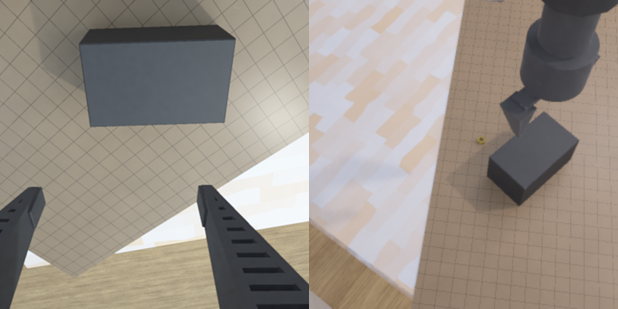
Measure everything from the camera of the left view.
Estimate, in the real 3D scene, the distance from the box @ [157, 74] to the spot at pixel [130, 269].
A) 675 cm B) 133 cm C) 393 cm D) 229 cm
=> B
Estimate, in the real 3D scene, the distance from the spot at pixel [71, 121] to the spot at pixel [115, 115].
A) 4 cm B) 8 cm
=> B
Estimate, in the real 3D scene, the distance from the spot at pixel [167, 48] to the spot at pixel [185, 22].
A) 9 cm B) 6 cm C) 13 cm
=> B
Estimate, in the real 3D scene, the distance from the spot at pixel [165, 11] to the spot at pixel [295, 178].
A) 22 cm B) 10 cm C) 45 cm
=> A
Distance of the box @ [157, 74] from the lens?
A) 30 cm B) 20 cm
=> B
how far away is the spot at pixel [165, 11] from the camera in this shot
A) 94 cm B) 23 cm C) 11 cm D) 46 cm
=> B
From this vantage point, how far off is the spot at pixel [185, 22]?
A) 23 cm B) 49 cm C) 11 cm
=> A
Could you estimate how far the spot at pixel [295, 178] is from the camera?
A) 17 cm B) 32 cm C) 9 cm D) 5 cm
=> B
